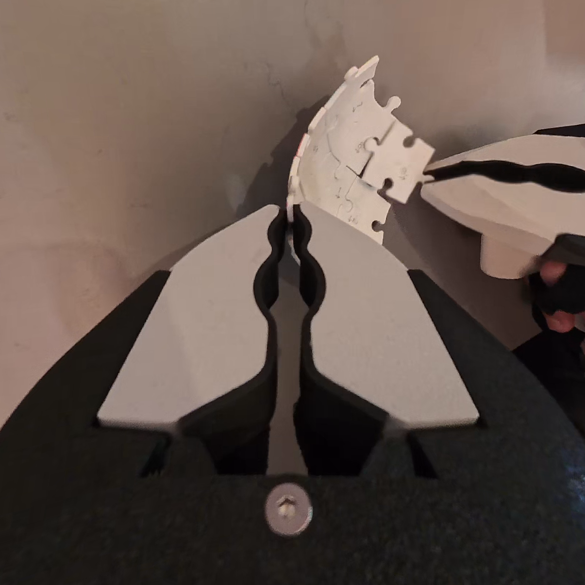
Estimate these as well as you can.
Could you check which is nearer to the camera, pixel column 3, row 157 or pixel column 364, row 361?
A) pixel column 3, row 157
B) pixel column 364, row 361
Answer:
B) pixel column 364, row 361
Can you tell if pixel column 148, row 522 is closer to the camera than pixel column 333, row 58?
A) No
B) Yes
Answer:
B) Yes
Looking at this photo, is pixel column 309, row 81 or pixel column 454, row 122 farther from where the picture was taken?
A) pixel column 454, row 122
B) pixel column 309, row 81
Answer:
A) pixel column 454, row 122
Determine whether pixel column 182, row 215 is located at a distance greater than 80mm from the camera.
A) Yes
B) No
Answer:
A) Yes
What is the Euclidean distance between pixel column 333, row 58 and pixel column 148, row 522?
A) 165mm
B) 684mm
C) 336mm
Answer:
A) 165mm
Work out how far pixel column 3, row 157 is from pixel column 309, row 81.
A) 214mm
B) 116mm
Answer:
B) 116mm
